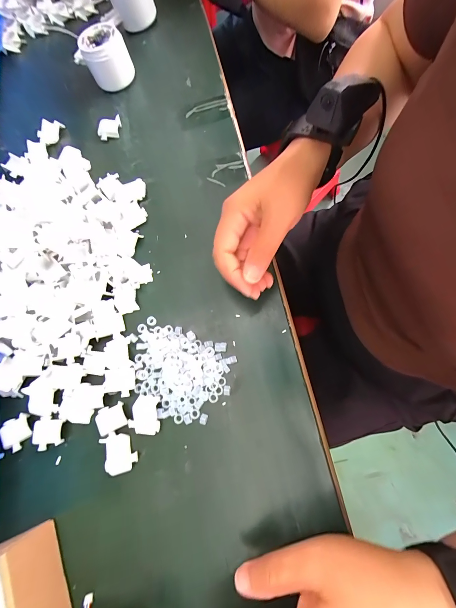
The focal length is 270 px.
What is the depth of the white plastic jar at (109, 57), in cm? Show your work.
Edges: (91, 25), (121, 90)
Real size ≈ 9.7 cm
Apparent size = √((121 - 91)² + (90 - 25)²) = 72 px
Depth = focal length × real size / apparent size = 270 × 9.7 / 72 = 36.4 cm
